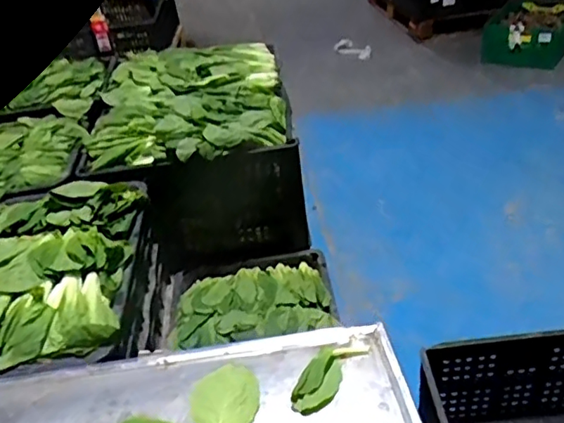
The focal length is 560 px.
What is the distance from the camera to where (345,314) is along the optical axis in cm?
152.4

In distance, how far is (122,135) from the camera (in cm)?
117.8

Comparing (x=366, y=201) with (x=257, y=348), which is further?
(x=366, y=201)

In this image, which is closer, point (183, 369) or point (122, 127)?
point (183, 369)

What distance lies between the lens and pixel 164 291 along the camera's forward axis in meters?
1.17

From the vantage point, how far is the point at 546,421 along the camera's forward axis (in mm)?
1268

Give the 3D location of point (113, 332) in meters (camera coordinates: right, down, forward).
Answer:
(-0.235, 0.170, 0.776)

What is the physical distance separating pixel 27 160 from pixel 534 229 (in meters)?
1.38

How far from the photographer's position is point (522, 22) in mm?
2301

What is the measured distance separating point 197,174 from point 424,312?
76.4cm

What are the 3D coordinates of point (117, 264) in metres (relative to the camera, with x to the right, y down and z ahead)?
(-0.268, 0.086, 0.903)

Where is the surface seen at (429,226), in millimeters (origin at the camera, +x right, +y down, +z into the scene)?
(532, 55, 2006)

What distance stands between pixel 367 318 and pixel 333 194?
589 millimetres

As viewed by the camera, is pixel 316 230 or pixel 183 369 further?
pixel 316 230

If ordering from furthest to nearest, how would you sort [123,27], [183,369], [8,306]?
[123,27]
[8,306]
[183,369]

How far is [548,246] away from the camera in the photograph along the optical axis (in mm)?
1611

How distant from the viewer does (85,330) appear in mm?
769

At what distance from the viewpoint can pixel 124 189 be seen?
105.4cm

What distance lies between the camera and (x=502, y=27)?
7.777 feet

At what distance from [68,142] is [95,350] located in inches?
24.68

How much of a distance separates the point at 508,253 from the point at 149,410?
4.568 feet

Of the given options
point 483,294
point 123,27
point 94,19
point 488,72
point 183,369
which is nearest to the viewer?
point 183,369

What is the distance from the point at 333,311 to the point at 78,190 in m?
0.54
